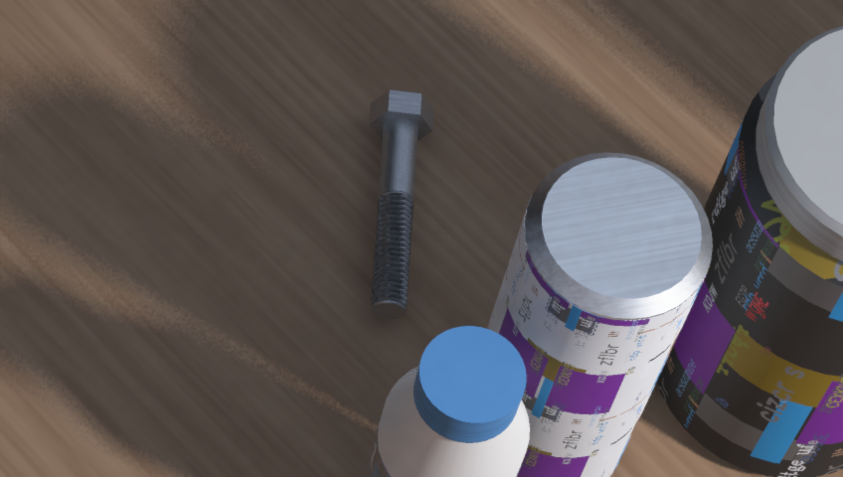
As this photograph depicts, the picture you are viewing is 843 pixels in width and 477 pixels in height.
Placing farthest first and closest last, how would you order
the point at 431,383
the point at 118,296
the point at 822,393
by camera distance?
1. the point at 118,296
2. the point at 822,393
3. the point at 431,383

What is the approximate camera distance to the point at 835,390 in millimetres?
788

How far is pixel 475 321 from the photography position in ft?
2.831

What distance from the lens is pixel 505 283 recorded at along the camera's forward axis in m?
0.760

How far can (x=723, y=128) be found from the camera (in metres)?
0.913

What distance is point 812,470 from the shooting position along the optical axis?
83.9 centimetres

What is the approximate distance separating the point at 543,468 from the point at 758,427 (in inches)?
2.72

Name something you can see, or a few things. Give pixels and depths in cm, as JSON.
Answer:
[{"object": "can", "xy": [598, 303], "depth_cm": 72.0}]

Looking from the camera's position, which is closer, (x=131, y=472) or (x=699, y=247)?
(x=699, y=247)

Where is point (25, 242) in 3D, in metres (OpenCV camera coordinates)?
(-0.128, 0.001, 0.855)

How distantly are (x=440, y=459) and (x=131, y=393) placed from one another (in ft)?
0.441

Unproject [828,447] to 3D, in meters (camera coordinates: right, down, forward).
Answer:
(0.127, 0.065, 0.824)

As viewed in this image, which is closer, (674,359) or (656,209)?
(656,209)

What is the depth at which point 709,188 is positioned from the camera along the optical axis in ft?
2.953

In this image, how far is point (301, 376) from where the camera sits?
2.772ft

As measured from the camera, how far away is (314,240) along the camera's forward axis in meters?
0.870

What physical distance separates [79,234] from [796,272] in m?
0.246

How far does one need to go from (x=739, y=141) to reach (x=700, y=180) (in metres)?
0.144
